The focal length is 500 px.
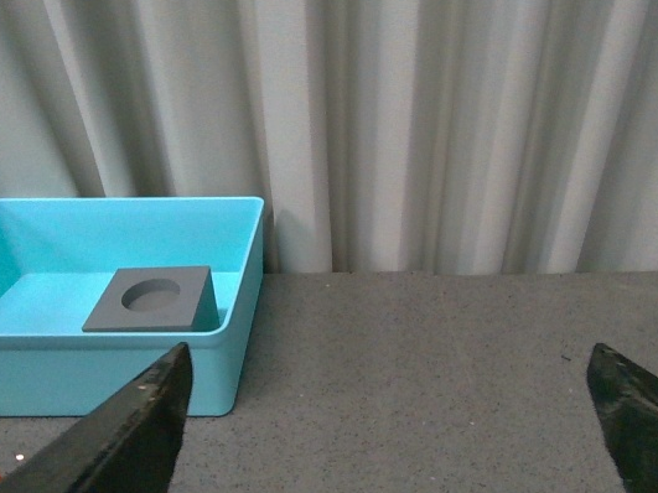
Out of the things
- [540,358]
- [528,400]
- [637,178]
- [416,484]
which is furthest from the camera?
[637,178]

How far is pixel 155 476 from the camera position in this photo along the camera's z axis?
0.276 ft

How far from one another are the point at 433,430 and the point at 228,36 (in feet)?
1.43

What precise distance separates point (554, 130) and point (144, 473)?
59.8 centimetres

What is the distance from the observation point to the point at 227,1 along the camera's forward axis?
1.651ft

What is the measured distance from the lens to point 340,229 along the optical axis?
62.9 cm

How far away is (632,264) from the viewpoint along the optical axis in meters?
0.64

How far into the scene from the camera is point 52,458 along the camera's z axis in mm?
68

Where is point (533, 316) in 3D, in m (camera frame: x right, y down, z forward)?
(0.225, 0.077, 0.536)

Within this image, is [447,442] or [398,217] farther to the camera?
[398,217]

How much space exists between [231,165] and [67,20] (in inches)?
8.39

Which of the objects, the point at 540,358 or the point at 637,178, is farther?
the point at 637,178

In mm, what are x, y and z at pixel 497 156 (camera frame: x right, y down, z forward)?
(188, -100, 544)

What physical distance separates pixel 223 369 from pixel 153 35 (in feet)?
1.11

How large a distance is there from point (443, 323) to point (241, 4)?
39.7 centimetres

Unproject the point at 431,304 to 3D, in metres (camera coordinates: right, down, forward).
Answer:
(0.117, 0.066, 0.560)

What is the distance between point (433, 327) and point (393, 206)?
0.496 feet

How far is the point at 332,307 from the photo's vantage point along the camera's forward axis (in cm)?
55.9

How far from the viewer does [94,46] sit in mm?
507

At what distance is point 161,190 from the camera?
0.61 meters

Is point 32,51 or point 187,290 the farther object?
point 32,51

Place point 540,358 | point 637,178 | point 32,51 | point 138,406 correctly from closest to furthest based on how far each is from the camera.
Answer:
point 138,406, point 540,358, point 32,51, point 637,178

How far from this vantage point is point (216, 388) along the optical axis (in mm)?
403
